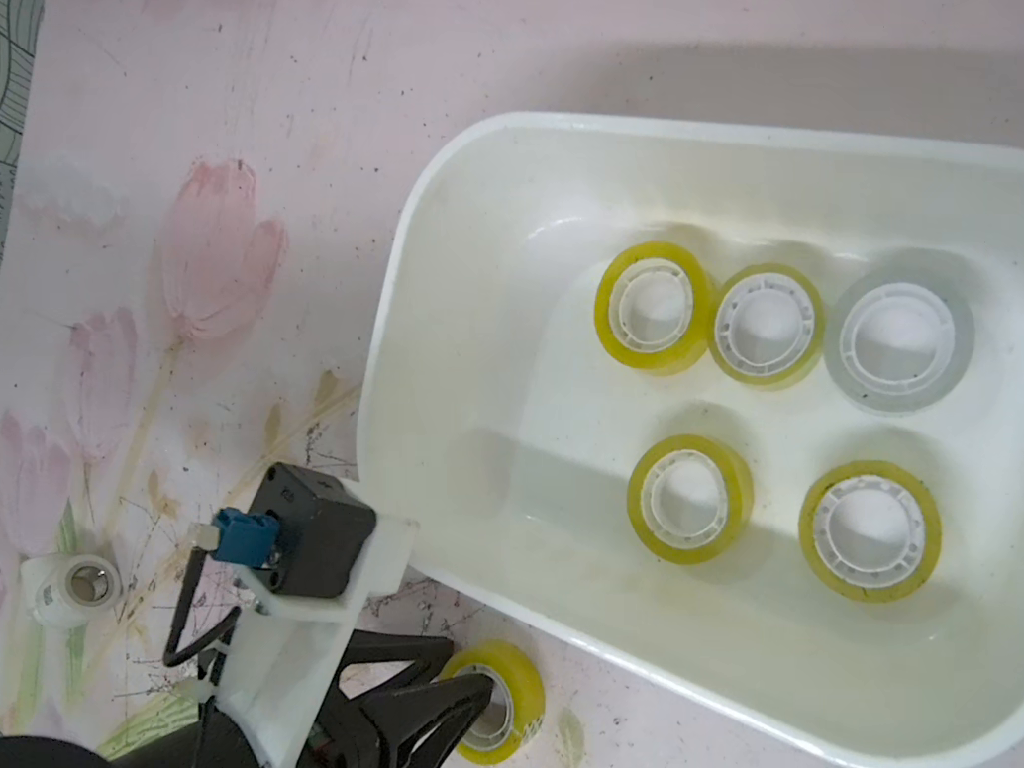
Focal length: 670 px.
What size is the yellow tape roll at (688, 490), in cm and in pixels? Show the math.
Actual size ≈ 4.8 cm
Edges: (659, 557), (717, 441)
Size in pixels = √((717 − 659)² + (557 − 441)²) = 130 px
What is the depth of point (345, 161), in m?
0.365
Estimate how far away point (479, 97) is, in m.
0.328
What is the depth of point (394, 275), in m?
0.265
